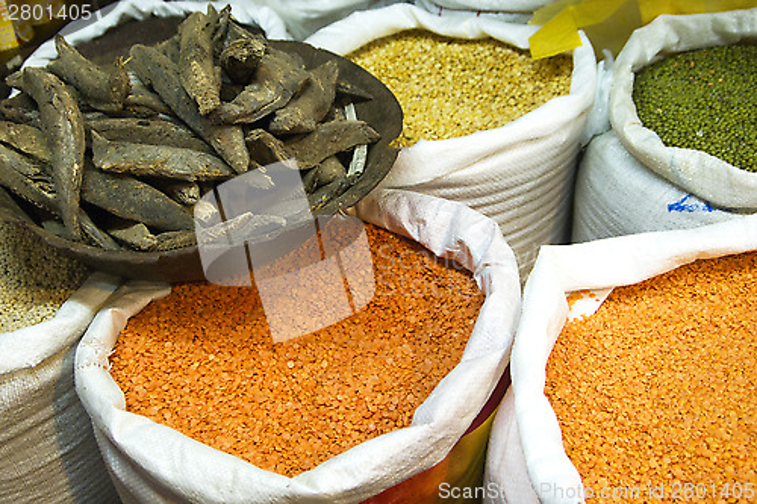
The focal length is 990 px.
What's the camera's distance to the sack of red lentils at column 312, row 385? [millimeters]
955mm

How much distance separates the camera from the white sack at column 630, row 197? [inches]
44.2in

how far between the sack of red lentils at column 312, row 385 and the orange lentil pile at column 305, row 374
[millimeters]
15mm

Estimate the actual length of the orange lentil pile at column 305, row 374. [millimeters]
347mm

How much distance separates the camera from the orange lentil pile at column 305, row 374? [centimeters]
96.4cm

